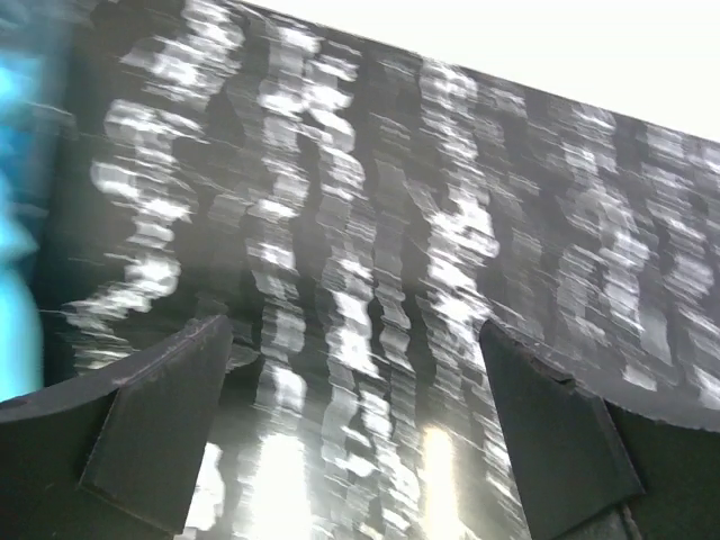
1. What's the depth to the spot at 42,333 in millimetres? Use a full sentence.
From where the picture was taken, the spot at 42,333 is about 276 millimeters away.
2. camera-to-spot at 696,100 minus camera-to-spot at 183,474 in millimetres? Use a full sentence.
Taking the spot at 183,474 as the reference, the spot at 696,100 is farther away by 423 millimeters.
3. What distance is the spot at 333,246 from the camera at in millimetres? Use a full sentence.
The distance from the camera to the spot at 333,246 comes out to 364 millimeters.
4. Under 200 millimeters from the camera, the spot at 386,459? (yes/no)
no
5. So how far away from us is the spot at 682,55 in this picture in millimetres? Use a full sentence.
The depth of the spot at 682,55 is 460 millimeters.
6. How far does the spot at 191,440 lie from the point of view of this shot in millimetres? Use a full sentence.
Relative to the camera, the spot at 191,440 sits at a depth of 114 millimeters.
7. how far is the spot at 333,246 from the spot at 696,100 in real life
Use millimetres. Use a full sentence.
The straight-line distance between the spot at 696,100 and the spot at 333,246 is 504 millimeters.
